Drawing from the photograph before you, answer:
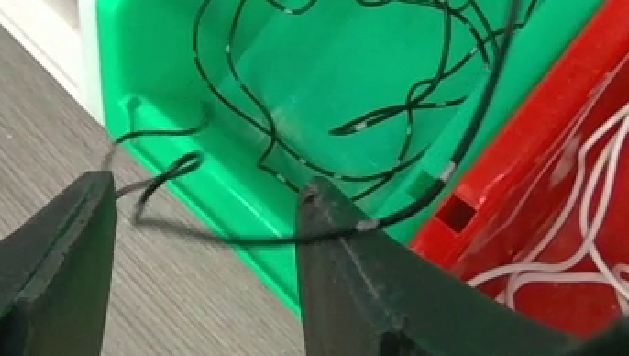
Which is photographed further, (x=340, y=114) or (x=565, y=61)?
(x=340, y=114)

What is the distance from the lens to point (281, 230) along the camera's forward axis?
0.241 meters

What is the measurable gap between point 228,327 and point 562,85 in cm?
15.4

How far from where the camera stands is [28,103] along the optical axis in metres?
0.337

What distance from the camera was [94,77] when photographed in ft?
0.872

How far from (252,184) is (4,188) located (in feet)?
0.463

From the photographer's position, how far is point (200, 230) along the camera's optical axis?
0.300 m

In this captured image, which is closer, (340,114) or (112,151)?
(340,114)

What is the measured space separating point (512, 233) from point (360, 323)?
143 mm

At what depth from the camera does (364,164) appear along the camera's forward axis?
0.916 ft

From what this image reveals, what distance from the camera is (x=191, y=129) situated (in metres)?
0.263

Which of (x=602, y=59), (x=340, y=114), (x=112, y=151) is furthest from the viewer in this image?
(x=112, y=151)

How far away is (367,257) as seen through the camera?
10.3 centimetres

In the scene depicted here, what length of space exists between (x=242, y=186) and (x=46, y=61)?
106mm

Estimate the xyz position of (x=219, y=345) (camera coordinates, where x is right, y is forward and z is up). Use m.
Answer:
(-0.035, 0.290, -0.060)

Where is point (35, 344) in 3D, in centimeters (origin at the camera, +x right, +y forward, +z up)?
(-3.0, 8.4, -1.8)

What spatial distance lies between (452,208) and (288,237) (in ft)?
0.201

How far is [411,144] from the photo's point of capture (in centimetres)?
27.5

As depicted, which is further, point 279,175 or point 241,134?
point 241,134

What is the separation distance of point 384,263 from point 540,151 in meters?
0.099

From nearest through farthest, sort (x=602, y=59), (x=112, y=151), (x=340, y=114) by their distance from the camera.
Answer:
(x=602, y=59) → (x=340, y=114) → (x=112, y=151)

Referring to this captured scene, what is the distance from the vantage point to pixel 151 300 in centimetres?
30.2

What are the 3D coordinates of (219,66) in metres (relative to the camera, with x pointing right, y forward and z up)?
(-0.036, 0.293, 0.041)
